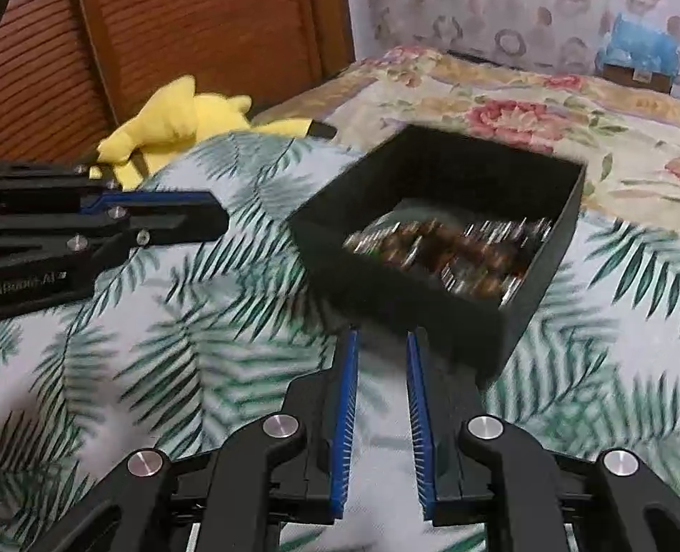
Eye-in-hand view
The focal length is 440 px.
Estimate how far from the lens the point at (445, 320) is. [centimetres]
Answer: Depth: 19.6 cm.
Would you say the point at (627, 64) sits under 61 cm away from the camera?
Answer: no
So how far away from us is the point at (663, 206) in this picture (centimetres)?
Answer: The camera is 66.3 cm from the point at (663, 206).
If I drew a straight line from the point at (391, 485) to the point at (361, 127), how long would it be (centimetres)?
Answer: Approximately 94.9 cm.
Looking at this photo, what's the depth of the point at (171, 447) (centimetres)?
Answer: Looks like 20.9 cm.
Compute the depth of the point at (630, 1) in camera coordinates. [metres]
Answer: Its depth is about 1.280 m.
